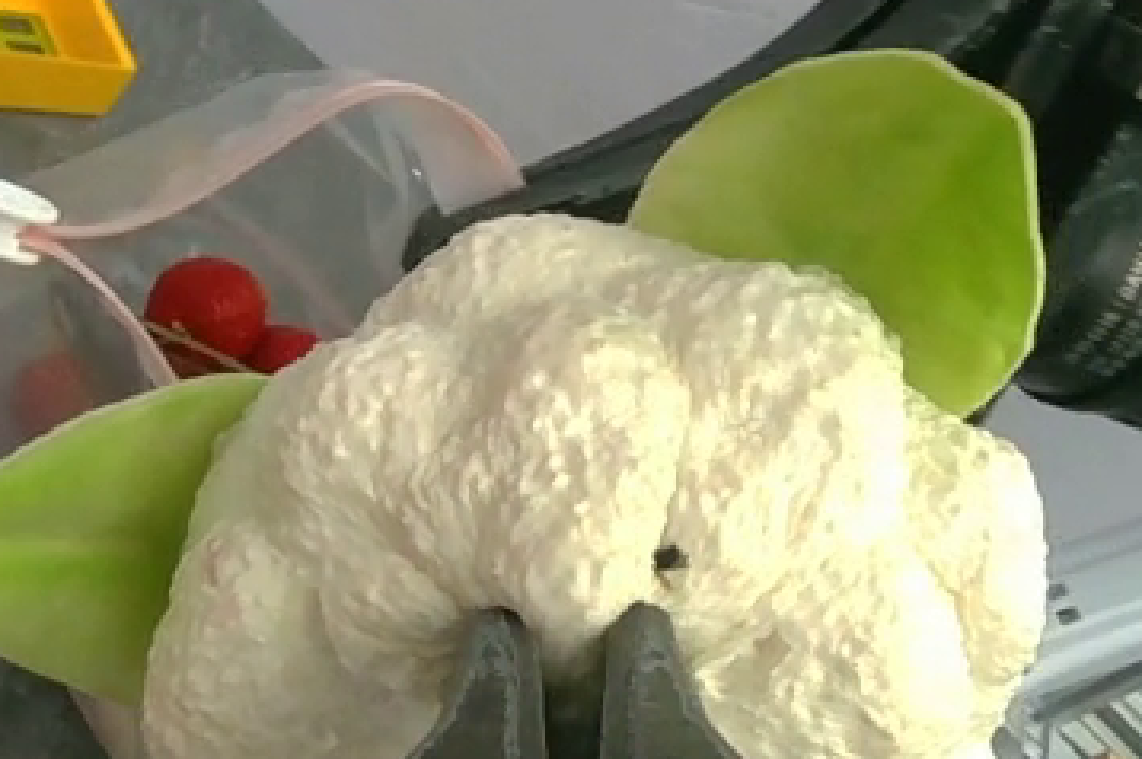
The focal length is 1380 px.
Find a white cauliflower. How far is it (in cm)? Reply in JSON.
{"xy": [601, 397], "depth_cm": 14.3}
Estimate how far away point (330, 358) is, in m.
0.16
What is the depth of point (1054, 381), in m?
0.27
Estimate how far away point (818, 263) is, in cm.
16.3
